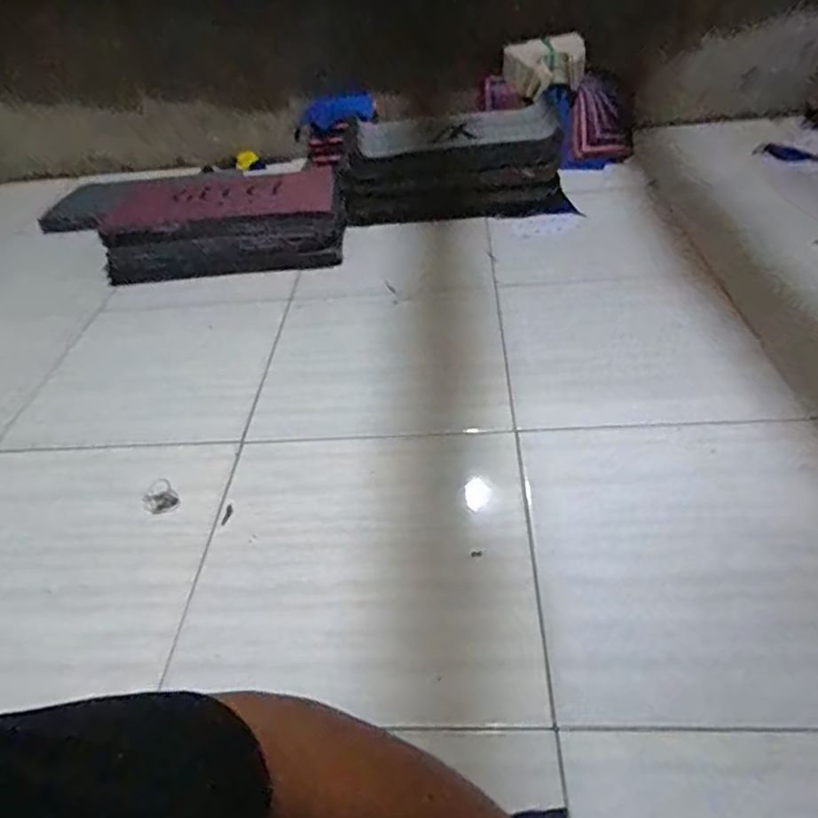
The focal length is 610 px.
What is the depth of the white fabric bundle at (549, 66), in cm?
151.3
